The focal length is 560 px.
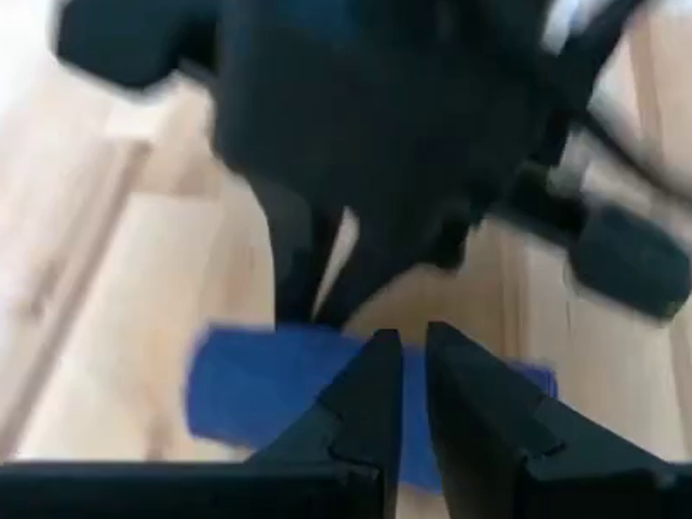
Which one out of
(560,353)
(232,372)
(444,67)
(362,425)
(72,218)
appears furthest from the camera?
(72,218)

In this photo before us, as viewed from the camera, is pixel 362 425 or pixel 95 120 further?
pixel 95 120

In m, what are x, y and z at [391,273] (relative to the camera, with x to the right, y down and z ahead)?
(0.014, 0.004, 0.169)

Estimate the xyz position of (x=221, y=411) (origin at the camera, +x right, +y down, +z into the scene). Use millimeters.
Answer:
(-38, 47, 172)

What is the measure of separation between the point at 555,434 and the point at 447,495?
0.104 feet

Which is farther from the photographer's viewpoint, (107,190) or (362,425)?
(107,190)

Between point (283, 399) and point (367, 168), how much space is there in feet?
0.287

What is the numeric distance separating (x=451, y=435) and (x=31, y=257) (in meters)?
0.219

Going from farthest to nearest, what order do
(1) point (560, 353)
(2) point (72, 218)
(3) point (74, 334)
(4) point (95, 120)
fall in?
(4) point (95, 120) → (2) point (72, 218) → (3) point (74, 334) → (1) point (560, 353)

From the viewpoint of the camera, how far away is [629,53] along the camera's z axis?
0.876ft

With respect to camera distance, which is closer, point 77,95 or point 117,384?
point 117,384

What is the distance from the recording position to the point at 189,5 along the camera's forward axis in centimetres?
15.1

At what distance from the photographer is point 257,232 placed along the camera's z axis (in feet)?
0.773

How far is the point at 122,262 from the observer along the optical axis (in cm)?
23.4

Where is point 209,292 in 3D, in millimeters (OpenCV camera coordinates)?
(-54, 13, 222)

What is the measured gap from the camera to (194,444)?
191 mm

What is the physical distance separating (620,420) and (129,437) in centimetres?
16.7

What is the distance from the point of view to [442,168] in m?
0.100

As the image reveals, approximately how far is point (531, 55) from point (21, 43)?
0.320 meters

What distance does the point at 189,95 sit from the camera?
0.936 feet

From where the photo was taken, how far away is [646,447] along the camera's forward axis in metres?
0.174

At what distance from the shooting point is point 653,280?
143 mm

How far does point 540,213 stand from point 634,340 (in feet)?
0.250
